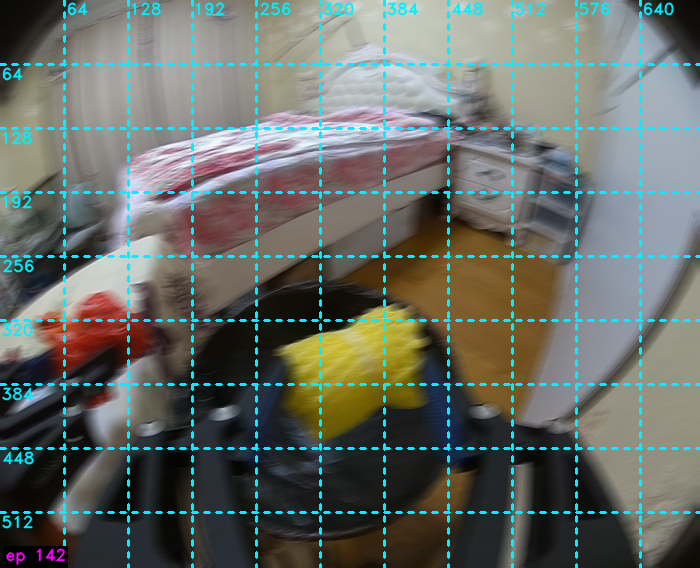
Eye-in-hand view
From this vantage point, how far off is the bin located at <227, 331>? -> 27.8 centimeters
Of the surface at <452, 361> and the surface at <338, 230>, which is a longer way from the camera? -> the surface at <338, 230>
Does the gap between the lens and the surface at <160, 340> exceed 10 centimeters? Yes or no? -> yes
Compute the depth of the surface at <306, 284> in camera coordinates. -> 32.2 centimeters
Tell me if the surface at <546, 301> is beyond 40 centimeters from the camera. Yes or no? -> yes
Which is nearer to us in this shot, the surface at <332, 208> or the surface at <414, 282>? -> the surface at <332, 208>
